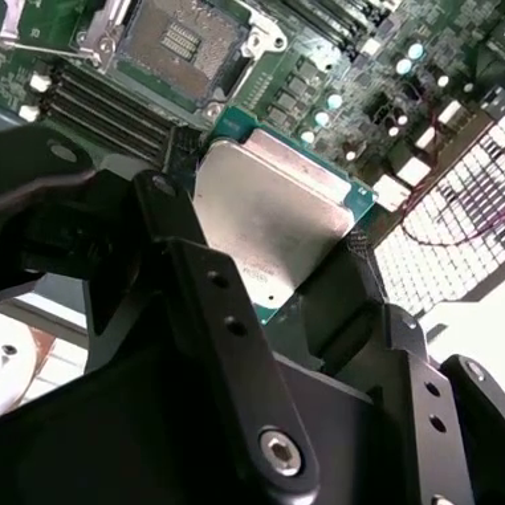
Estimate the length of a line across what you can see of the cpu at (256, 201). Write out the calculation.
Real size ≈ 4.4 cm
Edges: (204, 154), (320, 259)
Size in pixels = sqrt((320 - 204)^2 + (259 - 154)^2) = 156 px
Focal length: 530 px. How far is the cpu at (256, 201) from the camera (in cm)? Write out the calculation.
Distance = focal length * real size / size in pixels = 530 * 4.4 / 156 = 14.9 cm
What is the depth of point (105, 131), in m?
0.331
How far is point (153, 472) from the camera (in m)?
0.067
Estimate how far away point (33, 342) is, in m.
0.478
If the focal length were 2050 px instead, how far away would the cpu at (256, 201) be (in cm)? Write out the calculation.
Distance = focal length * real size / size in pixels = 2050 * 4.4 / 156 = 57.8 cm
